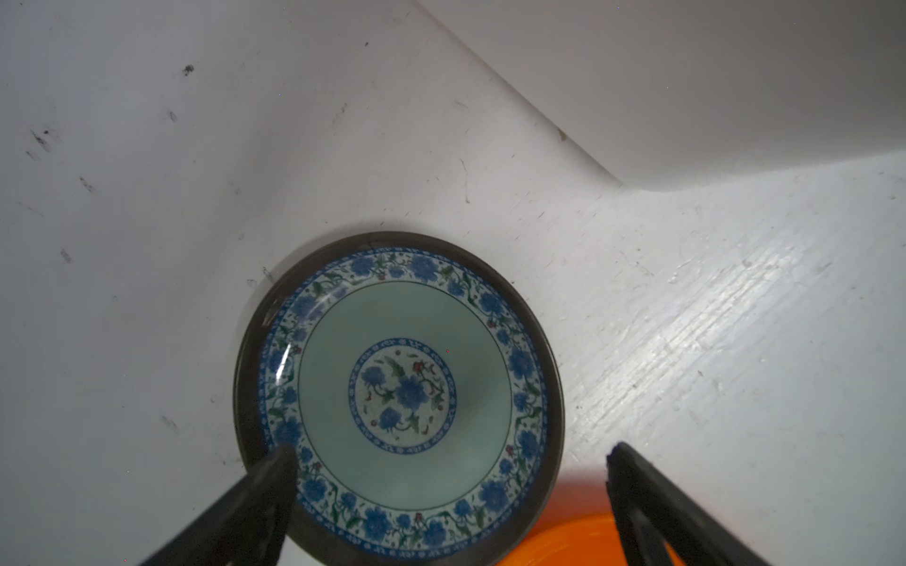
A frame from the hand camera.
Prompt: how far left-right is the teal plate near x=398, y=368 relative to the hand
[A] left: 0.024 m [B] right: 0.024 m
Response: A

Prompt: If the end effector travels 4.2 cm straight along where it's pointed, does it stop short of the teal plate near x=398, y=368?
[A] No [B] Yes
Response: B

